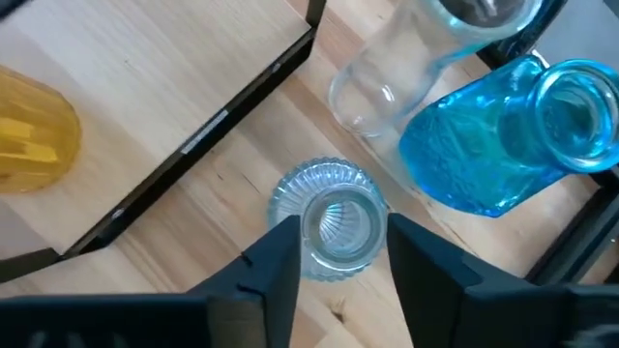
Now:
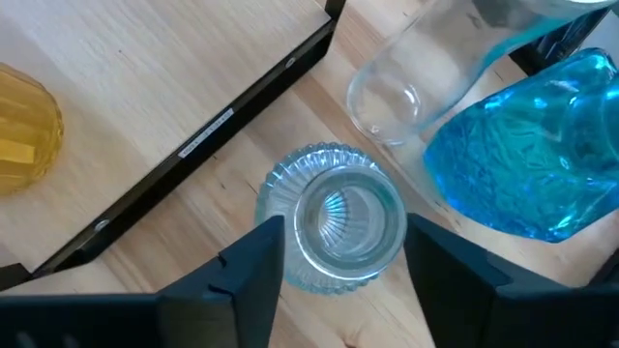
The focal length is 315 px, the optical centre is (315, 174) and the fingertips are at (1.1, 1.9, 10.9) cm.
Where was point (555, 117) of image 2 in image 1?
[494, 114]
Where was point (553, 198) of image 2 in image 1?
[495, 182]
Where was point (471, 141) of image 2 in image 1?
[430, 135]
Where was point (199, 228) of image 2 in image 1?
[201, 216]
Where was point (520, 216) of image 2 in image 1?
[470, 196]
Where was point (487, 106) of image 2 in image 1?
[440, 106]
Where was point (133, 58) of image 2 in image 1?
[138, 67]
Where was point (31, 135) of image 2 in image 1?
[55, 139]
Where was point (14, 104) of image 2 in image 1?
[39, 113]
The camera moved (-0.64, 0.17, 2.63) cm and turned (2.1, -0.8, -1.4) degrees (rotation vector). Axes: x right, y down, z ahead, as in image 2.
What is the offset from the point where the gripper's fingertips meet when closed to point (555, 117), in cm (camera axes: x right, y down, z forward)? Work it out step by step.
Same point in image 1: (494, 114)
Lens distortion: small
Without the rotation = (494, 114) rotated by (-2.1, 0.8, 1.4) degrees = (500, 130)
Shift in x = 500 - 555 = -55 px
Pixels from centre = 500 - 315 = 185 px
Depth = (focal length * move right - pixels from centre * move ahead) / shift = (315 * (-0.64) - 185 * 2.63) / (-55) = (-201.6 - 486.55) / (-55) = -688.15 / (-55) = 12.5 cm
Right of the camera = (x - centre x) * depth / focal length = (555 - 315) * 12.5 / 315 = 9.5 cm
Down from the camera = (y - centre y) * depth / focal length = (117 - 174) * 12.5 / 315 = -2.3 cm
From the fingertips = (right, down, depth) - fingertips = (9.5, -2.3, 12.5) - (1.1, 1.9, 10.9) = (8.4, -4.2, 1.6) cm
Between the fingers? no
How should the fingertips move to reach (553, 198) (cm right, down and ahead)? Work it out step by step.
Same point in image 1: (495, 182)
Lens distortion: small
Without the rotation = (495, 182) rotated by (-2.1, 0.8, 1.4) degrees = (501, 198)
Shift in x = 501 - 553 = -52 px
Pixels from centre = 501 - 315 = 186 px
Depth = (focal length * move right - pixels from centre * move ahead) / shift = (315 * (-0.64) - 186 * 2.63) / (-52) = (-201.6 - 489.18) / (-52) = -690.78 / (-52) = 13.3 cm
Right of the camera: about 10.2 cm
Down from the camera: about 1.0 cm
From the fingertips = (right, down, depth) - fingertips = (10.2, 1.0, 13.3) - (1.1, 1.9, 10.9) = (9.1, -0.9, 2.4) cm
Between the fingers? no
